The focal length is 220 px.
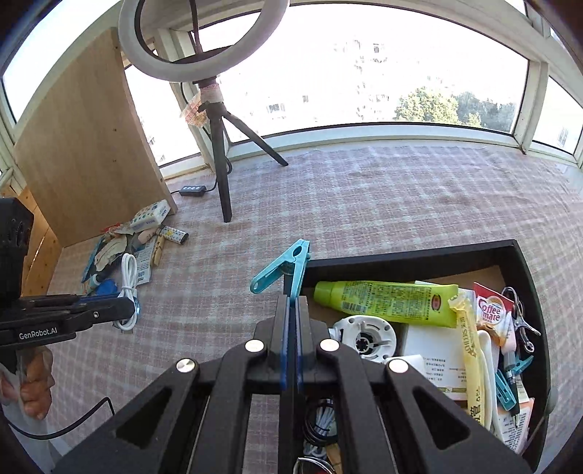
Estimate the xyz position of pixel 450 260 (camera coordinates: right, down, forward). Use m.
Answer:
(0.182, 0.019, 0.211)

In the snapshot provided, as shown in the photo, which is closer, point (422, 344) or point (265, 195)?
point (422, 344)

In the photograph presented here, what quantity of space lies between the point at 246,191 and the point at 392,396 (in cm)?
38.2

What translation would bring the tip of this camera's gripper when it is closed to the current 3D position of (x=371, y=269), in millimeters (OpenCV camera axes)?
(82, -8, 95)

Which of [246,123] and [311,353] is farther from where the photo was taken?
[246,123]

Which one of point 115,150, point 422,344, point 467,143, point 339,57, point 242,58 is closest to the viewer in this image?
point 422,344

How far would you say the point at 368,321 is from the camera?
0.604 ft

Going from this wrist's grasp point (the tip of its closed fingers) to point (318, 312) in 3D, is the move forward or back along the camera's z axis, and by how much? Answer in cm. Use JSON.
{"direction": "forward", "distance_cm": 11.0}

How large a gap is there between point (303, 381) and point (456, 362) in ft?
0.60

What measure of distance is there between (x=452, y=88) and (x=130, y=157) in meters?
0.69

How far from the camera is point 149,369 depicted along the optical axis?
0.23 metres

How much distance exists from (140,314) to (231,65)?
379 mm

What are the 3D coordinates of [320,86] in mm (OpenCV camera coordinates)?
(57, -312, 368)

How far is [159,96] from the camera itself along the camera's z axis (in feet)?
1.13

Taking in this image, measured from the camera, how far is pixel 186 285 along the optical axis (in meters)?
0.30

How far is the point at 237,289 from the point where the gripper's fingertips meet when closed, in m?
0.17

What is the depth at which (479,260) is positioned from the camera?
21.0 centimetres

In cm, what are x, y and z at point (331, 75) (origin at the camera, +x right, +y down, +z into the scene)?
(7.6, -33.0, 34.6)

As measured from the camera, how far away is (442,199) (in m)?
0.30

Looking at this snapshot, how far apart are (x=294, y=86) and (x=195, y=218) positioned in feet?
1.05

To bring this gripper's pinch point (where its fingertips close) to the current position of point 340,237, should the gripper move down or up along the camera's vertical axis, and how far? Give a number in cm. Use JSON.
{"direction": "up", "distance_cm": 4.5}

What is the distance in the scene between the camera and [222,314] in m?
0.26

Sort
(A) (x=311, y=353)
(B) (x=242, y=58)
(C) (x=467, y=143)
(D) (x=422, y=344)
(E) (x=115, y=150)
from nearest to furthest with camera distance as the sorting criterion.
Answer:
(A) (x=311, y=353) < (D) (x=422, y=344) < (B) (x=242, y=58) < (E) (x=115, y=150) < (C) (x=467, y=143)

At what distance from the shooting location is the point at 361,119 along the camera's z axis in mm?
422

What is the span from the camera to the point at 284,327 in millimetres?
89

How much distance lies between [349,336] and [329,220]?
18.2 centimetres
